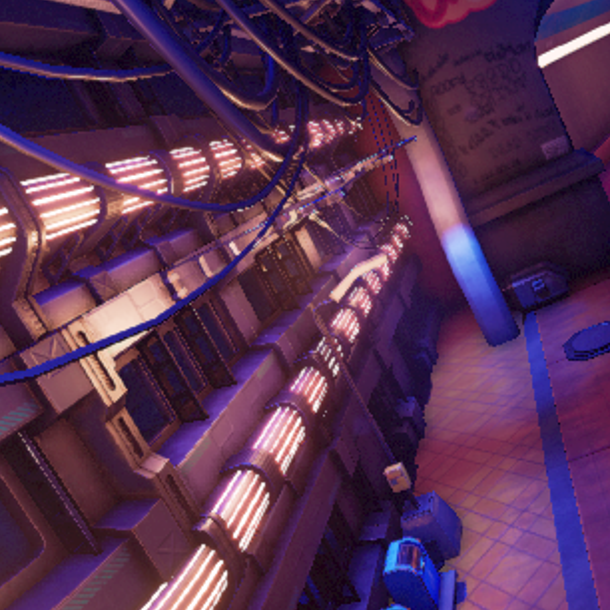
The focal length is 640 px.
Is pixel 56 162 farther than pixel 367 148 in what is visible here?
No

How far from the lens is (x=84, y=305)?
925 cm

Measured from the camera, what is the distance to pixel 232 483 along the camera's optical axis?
31.0 ft

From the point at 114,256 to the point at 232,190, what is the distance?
4.71 metres

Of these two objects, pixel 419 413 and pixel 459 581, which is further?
pixel 419 413

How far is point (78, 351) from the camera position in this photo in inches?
137

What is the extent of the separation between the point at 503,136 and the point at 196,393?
1651cm

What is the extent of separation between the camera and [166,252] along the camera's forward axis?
36.8 feet

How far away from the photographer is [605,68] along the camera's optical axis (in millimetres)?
43354

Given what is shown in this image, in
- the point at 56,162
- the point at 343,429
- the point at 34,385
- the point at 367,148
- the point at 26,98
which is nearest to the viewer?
the point at 56,162

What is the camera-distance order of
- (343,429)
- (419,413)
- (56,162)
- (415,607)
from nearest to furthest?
(56,162) → (415,607) → (343,429) → (419,413)

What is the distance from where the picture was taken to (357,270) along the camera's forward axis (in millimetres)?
11797

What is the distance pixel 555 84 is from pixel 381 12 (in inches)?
1078

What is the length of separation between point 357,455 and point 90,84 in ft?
28.9

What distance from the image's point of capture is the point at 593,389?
15536 millimetres

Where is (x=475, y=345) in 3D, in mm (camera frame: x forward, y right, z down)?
(22324, 6162, 1430)

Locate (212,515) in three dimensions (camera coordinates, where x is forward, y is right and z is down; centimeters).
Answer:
(847, -104, 254)

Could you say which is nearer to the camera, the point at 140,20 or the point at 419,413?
the point at 140,20

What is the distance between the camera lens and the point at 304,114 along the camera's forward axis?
910cm

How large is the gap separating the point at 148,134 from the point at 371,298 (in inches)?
309

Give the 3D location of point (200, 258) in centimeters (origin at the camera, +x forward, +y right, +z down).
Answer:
(1023, -152, -76)

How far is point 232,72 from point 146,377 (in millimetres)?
10913

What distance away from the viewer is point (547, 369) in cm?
1778
